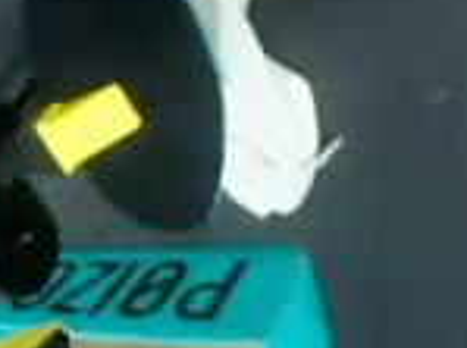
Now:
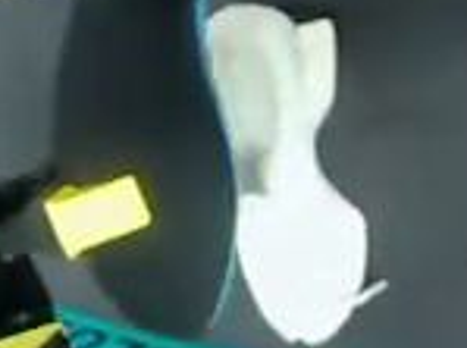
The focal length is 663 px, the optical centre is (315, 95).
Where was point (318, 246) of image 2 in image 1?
[271, 117]
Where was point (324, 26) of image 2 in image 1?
out of view
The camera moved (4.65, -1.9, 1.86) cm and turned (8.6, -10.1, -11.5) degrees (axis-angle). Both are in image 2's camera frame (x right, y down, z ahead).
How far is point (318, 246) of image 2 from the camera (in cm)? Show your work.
In image 1: (271, 117)
Lens distortion: small
With the camera's turn undone = (271, 117) rotated by (-8.6, 10.1, 11.5) degrees = (374, 220)
Parallax in x = 374 - 318 = 56 px
Pixels from centre = 374 - 315 = 59 px
Depth = (focal length * move right - pixels from centre * move ahead) / parallax = (663 * 4.65 - 59 * 1.86) / 56 = (3082.95 - 109.74) / 56 = 2973.21 / 56 = 53.1 cm
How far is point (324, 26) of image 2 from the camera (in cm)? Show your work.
In image 1: out of view, so can't triangulate
Estimated depth: about 55.1 cm
